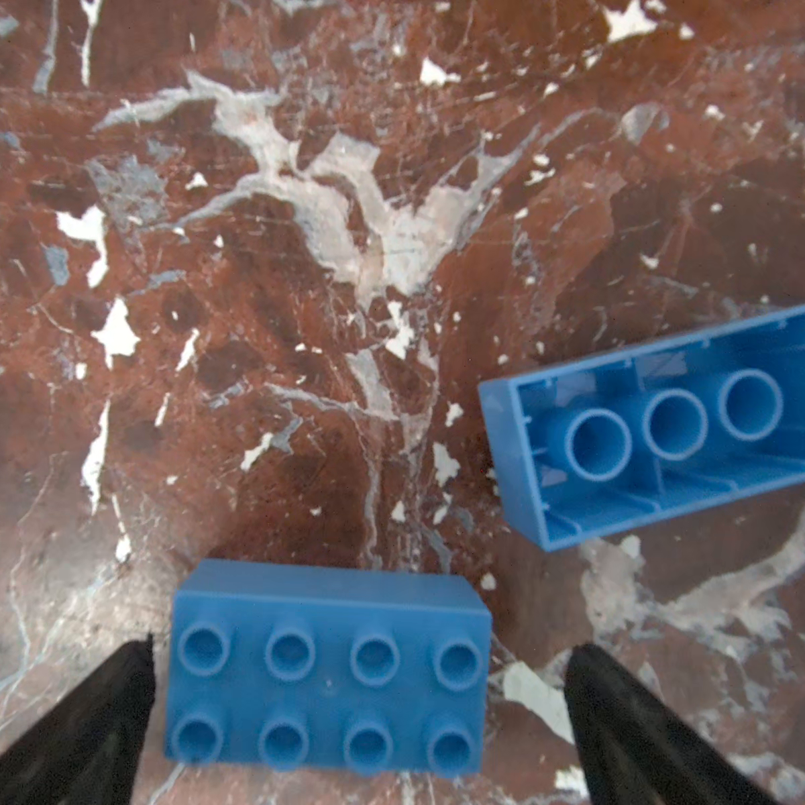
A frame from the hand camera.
The estimated depth of the studs-up brick @ (329,669) from the camera is 89 mm.
The lateral shift required before the jaws line up with the studs-up brick @ (329,669) is 4 mm left.
